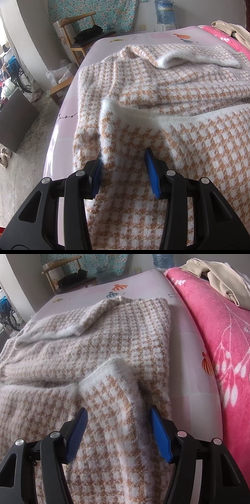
Q: Compared with the spot at 114,465, is the spot at 58,342 farther from the camera?
[A] No [B] Yes
A: B
Q: I want to know how far the garment seen at 115,394 is from the spot at 137,404.
[A] 46 mm [B] 12 mm [C] 6 mm [D] 23 mm
A: D
Q: Which is nearest the camera out of the spot at 64,352 and the garment seen at 115,394?
[A] the spot at 64,352 [B] the garment seen at 115,394
A: B
Q: Compute the depth difference, the spot at 217,332 minus the spot at 137,404.
[A] 247 mm [B] 531 mm [C] 115 mm [D] 53 mm
A: D
